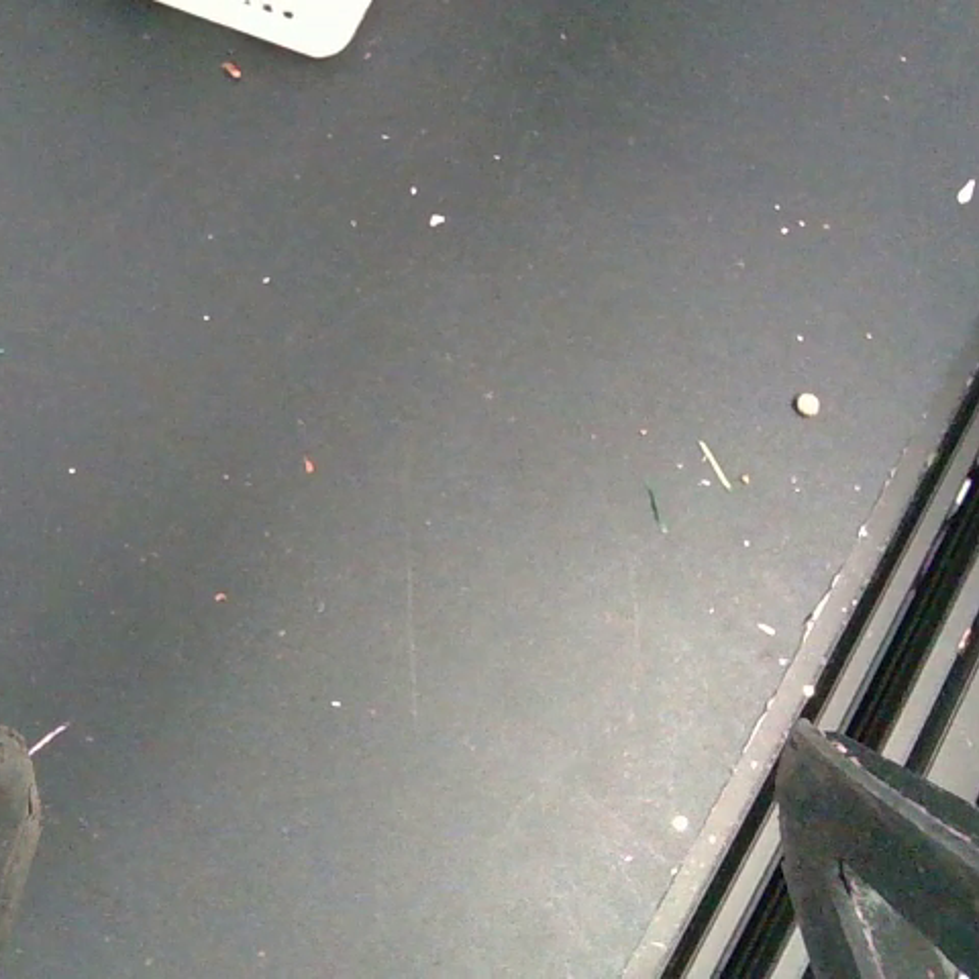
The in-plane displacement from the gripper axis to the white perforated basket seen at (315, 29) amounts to 1.9 inches to the left and 4.2 inches up.
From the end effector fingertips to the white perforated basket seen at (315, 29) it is 14.5 inches.
